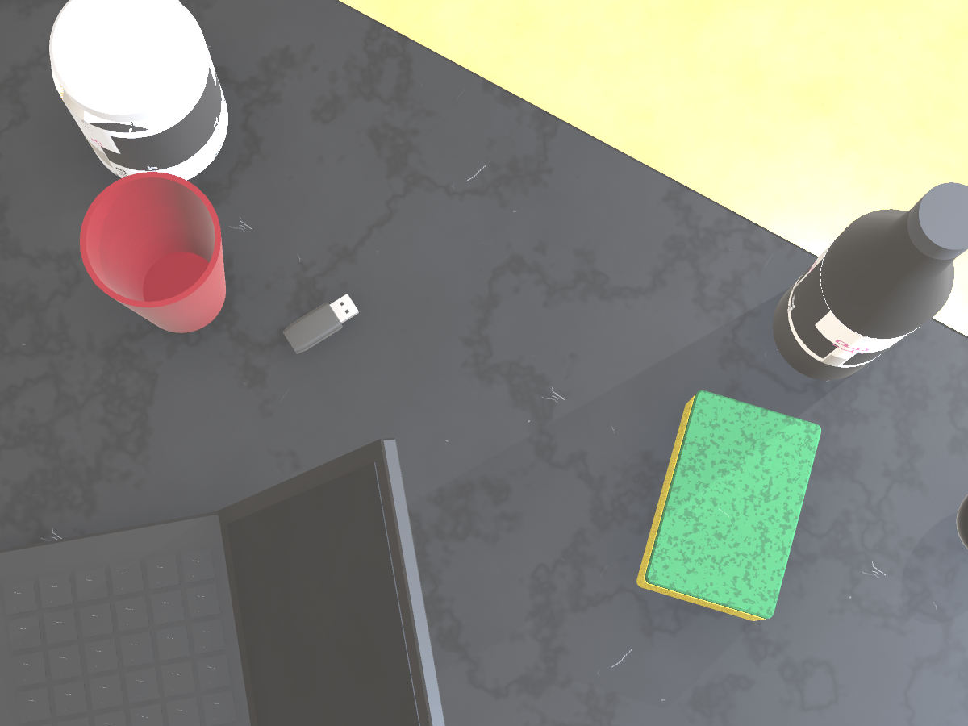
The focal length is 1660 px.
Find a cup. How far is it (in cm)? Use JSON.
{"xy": [156, 250], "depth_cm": 91.7}
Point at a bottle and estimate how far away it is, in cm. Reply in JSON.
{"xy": [873, 285], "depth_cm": 77.7}
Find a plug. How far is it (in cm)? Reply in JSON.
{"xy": [319, 323], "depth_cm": 91.9}
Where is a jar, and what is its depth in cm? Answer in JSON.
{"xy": [139, 85], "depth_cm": 82.5}
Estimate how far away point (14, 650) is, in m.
0.88
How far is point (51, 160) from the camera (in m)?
0.94
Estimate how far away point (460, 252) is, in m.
0.94
